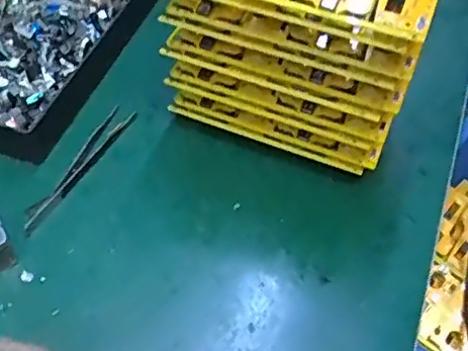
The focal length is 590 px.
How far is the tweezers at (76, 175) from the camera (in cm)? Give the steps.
Opposite edges: (133, 112), (24, 234)
Actual span across the line of sight ≈ 11.0 cm
Apparent span = √((133 - 24)² + (234 - 112)²) = 164 px
Depth = focal length · actual span / apparent span = 590 · 11.0 / 164 = 39.6 cm
